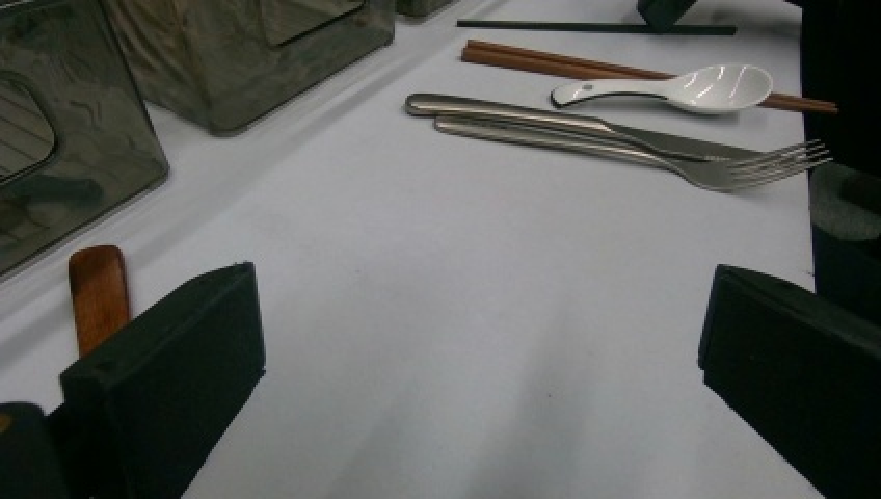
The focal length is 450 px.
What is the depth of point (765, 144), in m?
0.27
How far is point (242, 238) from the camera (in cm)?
17.9
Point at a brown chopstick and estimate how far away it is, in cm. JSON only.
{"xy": [481, 53], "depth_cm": 29.7}
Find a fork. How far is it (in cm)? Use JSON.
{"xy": [759, 169], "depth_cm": 23.2}
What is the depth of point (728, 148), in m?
0.25
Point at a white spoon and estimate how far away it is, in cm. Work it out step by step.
Location: (719, 88)
Edges: (557, 89), (771, 89)
Size in the image = 771 − 557 = 214 px
Actual size ≈ 12.8 cm
Depth = focal length × actual size ÷ size in the image = 450 × 12.8 ÷ 214 = 26.9 cm
